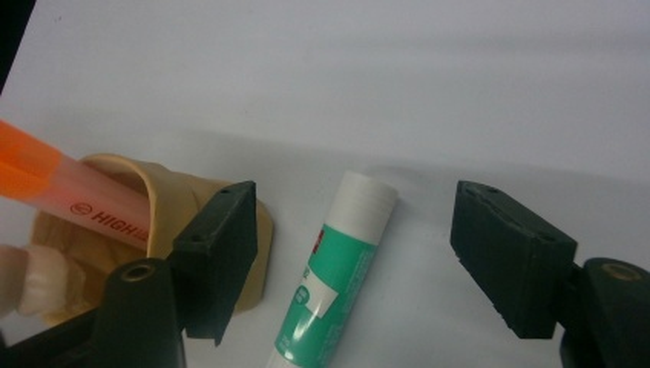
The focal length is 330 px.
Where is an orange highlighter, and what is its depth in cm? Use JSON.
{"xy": [48, 180], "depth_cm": 11.9}
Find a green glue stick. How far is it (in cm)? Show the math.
Pixel: (367, 198)
Edges: (305, 266), (359, 289)
Span in the image = √((359 − 305)² + (289 − 266)²) = 59 px
Actual span ≈ 2.4 cm
Depth = focal length × actual span ÷ span in the image = 330 × 2.4 ÷ 59 = 13.4 cm
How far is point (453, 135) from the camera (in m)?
0.148
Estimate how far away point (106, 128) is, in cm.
26.5
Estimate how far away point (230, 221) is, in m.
0.080
